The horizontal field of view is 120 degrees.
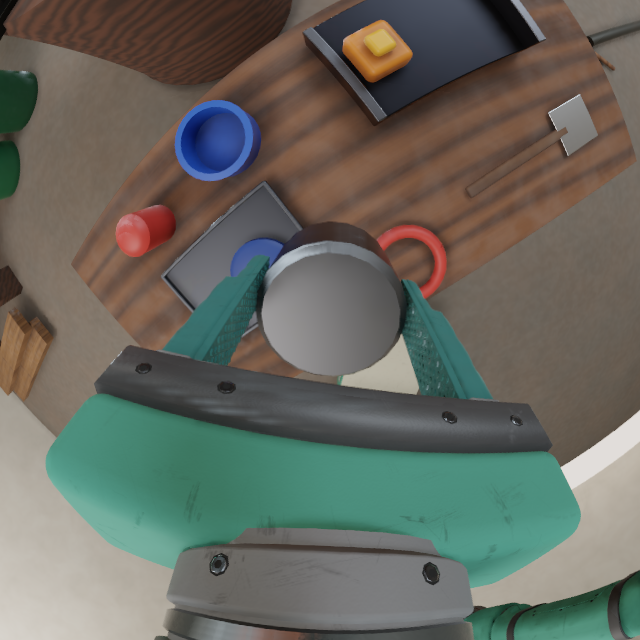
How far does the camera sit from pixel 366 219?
0.398 meters

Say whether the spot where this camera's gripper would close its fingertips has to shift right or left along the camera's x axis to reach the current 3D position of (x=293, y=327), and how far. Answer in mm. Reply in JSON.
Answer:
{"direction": "left", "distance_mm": 25}

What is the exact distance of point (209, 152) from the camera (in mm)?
350

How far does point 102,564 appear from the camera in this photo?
6.013ft

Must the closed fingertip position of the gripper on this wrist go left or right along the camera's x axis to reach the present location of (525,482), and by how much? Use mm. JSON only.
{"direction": "right", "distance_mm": 40}

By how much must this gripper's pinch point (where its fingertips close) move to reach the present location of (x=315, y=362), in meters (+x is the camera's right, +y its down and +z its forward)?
(-0.012, 0.052, -0.018)

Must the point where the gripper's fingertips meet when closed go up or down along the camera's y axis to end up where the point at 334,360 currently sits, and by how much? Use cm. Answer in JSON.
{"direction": "down", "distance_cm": 5.0}

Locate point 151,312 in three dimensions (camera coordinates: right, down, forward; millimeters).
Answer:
(-298, -13, 486)

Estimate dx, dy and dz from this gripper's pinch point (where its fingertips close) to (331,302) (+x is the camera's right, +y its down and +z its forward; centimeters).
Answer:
(-0.3, 1.5, -3.8)

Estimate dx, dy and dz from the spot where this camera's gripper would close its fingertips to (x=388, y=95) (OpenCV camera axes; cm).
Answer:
(7.1, -23.8, 7.9)

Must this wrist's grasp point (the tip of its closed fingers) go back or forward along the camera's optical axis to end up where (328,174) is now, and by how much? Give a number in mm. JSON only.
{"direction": "forward", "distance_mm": 165}

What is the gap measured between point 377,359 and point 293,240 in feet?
0.300

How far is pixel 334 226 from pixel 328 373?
3.75 inches

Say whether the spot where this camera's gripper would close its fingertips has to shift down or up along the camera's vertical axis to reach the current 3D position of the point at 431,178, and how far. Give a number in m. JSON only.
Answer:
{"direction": "up", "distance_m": 0.166}

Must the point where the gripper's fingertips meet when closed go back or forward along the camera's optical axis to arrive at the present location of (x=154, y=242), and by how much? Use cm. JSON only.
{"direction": "forward", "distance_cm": 15.7}

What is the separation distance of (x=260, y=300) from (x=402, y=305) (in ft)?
0.266

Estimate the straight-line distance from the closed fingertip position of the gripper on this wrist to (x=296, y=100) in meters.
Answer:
0.287

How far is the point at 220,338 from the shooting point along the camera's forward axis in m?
0.113

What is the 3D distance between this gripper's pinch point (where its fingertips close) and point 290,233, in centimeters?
22.3

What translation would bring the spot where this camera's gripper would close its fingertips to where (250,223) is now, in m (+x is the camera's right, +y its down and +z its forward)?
(-0.105, -0.107, 0.192)
